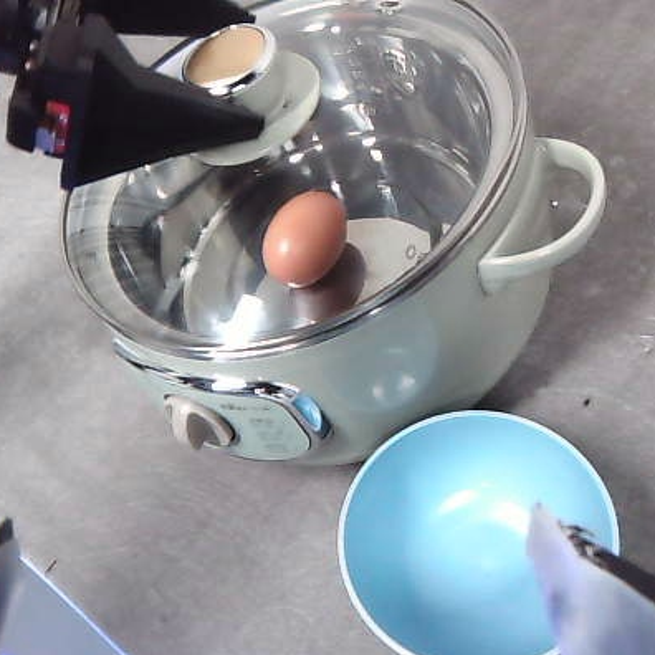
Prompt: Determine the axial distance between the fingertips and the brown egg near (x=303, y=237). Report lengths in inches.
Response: 11.5 inches

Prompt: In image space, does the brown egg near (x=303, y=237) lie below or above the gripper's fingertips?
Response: above

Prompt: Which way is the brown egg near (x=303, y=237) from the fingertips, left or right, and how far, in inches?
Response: 0.5 inches right

